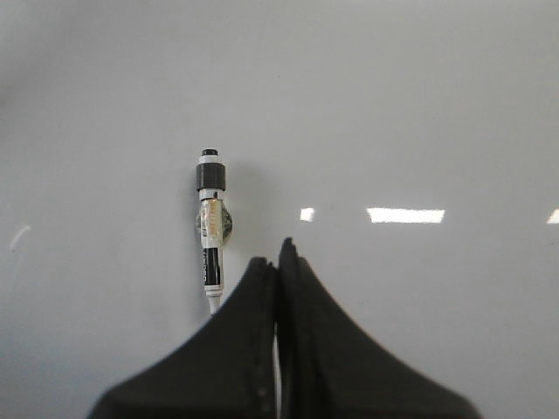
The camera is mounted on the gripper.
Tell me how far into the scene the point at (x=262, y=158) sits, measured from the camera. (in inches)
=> 14.5
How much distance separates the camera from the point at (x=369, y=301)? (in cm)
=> 35.2
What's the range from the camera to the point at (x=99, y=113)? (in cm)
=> 37.3
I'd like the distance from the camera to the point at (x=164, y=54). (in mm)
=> 384
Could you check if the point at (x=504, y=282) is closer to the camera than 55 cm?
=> Yes.
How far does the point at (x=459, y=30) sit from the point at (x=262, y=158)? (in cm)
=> 21.4
